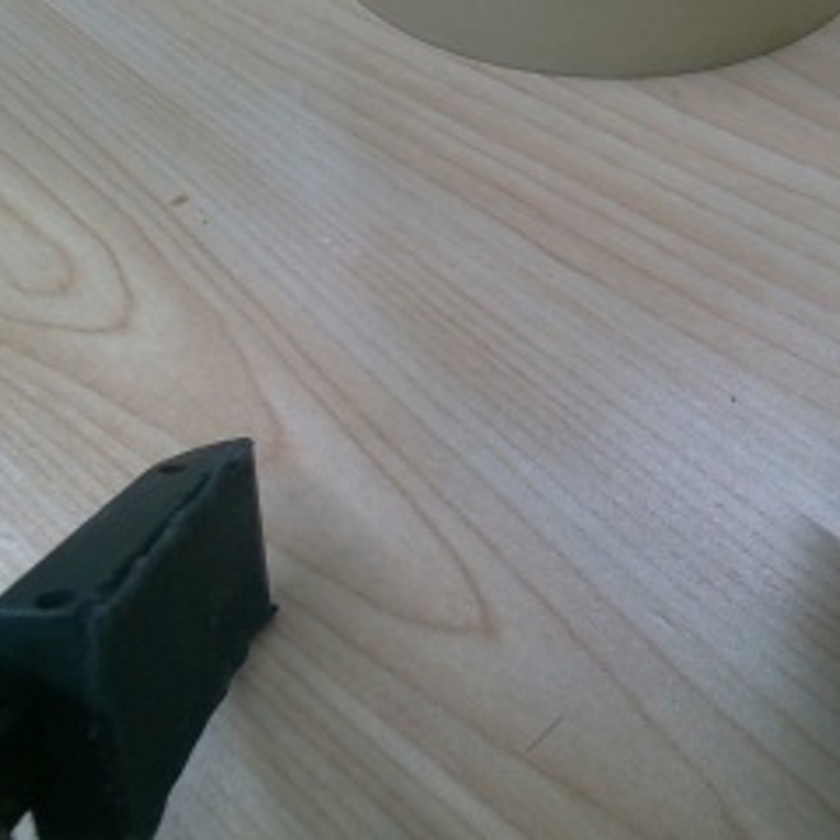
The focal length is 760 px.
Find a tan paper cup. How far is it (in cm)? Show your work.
Location: (617, 40)
Endpoints: (418, 38), (799, 38)
Size in the image = 799 - 418 = 381 px
True size ≈ 7.8 cm
Distance = focal length · true size / size in the image = 760 · 7.8 / 381 = 15.6 cm
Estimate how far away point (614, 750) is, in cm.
9.2
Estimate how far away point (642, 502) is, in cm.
10.8
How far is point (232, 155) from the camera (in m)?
0.14
